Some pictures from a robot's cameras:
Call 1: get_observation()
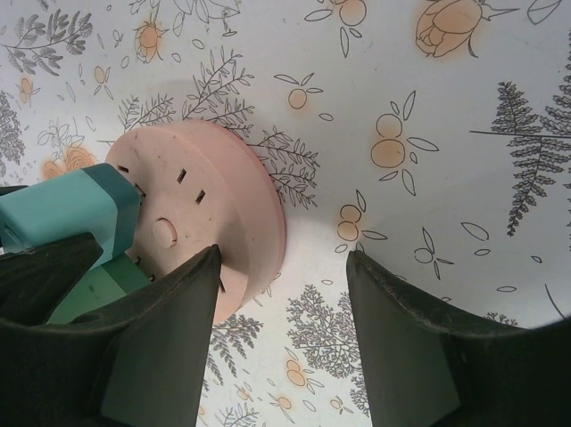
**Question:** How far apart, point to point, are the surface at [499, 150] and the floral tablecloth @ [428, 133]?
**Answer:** 0.022 metres

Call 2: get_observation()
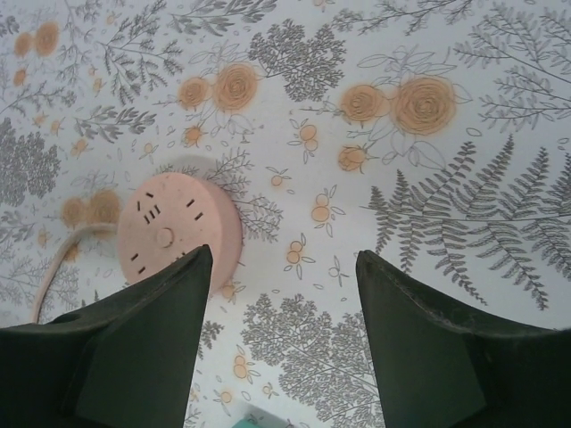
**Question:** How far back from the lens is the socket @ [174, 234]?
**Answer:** 0.262 metres

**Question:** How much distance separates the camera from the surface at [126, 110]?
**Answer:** 0.331 metres

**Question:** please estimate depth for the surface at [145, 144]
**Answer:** 0.318 metres

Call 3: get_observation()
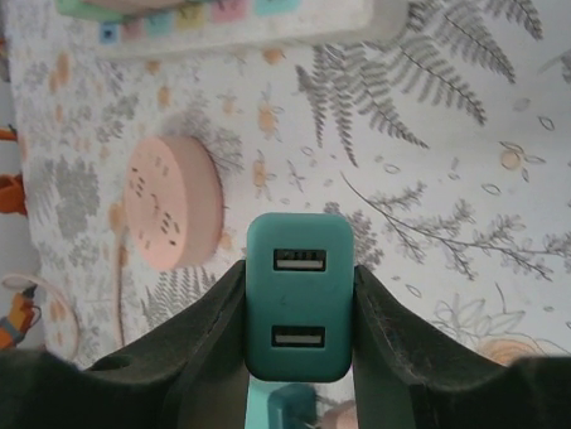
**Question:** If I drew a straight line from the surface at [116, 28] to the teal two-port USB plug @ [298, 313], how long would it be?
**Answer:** 0.342 metres

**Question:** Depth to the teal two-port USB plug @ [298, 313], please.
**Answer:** 0.118 metres

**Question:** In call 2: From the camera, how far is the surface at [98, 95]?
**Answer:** 0.347 metres

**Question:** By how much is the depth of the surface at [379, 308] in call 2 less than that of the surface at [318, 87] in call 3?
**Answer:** 0.155 metres

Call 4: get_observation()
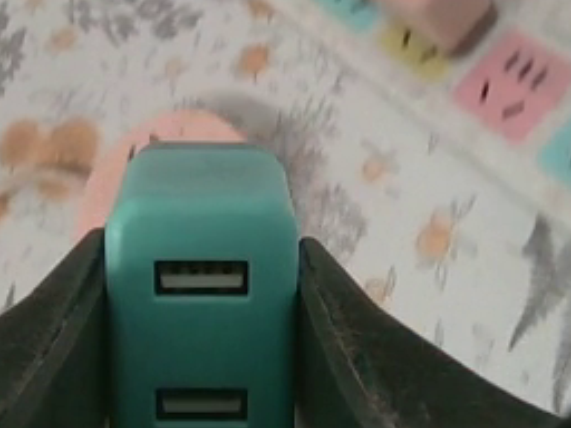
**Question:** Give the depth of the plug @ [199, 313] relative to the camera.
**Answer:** 0.117 metres

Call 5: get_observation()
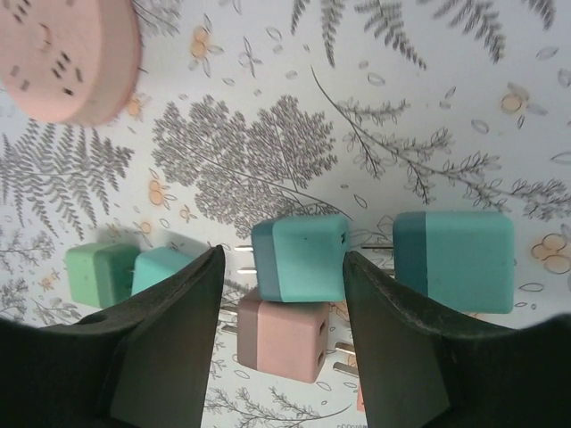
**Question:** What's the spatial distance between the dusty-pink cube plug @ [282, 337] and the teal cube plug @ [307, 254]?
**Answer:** 0.048 metres

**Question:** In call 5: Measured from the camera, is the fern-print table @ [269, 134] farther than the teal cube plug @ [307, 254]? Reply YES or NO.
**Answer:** YES

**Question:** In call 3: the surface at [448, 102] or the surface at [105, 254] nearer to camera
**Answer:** the surface at [448, 102]

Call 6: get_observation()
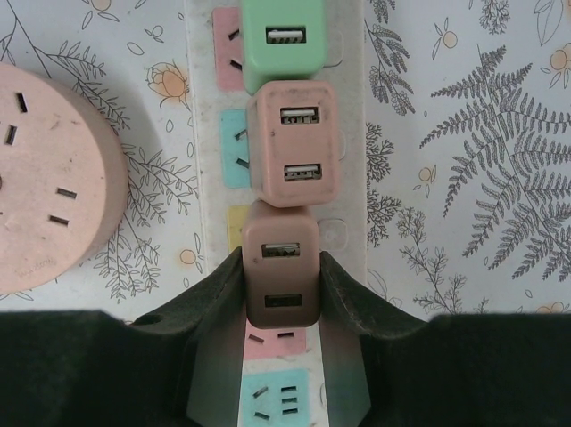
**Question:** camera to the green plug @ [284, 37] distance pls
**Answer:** 0.108 metres

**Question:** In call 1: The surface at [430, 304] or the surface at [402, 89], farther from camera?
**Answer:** the surface at [402, 89]

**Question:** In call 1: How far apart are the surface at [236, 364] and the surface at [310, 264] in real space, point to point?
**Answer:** 0.098 metres

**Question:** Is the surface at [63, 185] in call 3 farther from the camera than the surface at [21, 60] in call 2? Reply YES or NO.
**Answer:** YES

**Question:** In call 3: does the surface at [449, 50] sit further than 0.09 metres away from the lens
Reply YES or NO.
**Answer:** YES

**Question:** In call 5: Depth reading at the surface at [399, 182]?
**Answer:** 0.171 metres

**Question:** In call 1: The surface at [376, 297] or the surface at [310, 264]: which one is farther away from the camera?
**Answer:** the surface at [310, 264]

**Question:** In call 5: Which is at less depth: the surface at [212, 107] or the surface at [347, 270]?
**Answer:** the surface at [347, 270]

